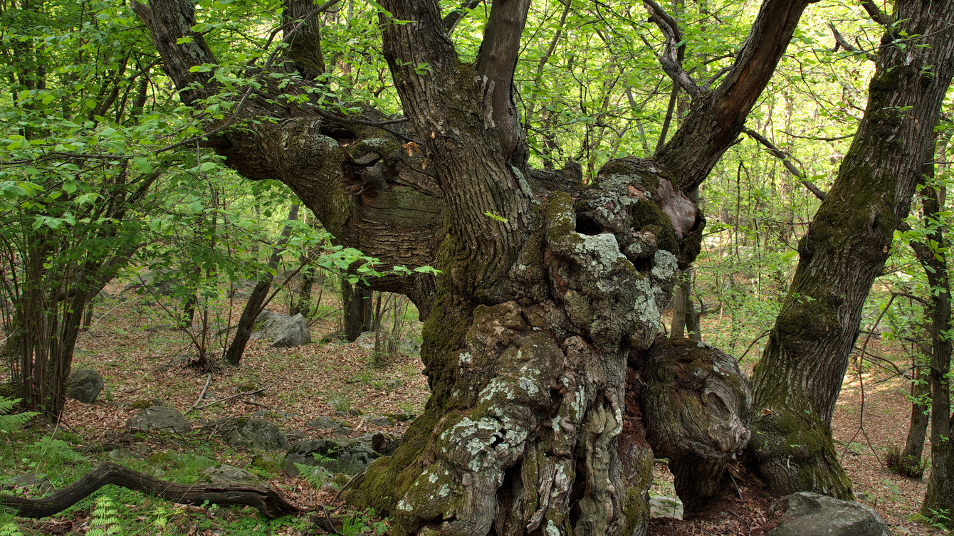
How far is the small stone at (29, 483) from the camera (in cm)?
384.2
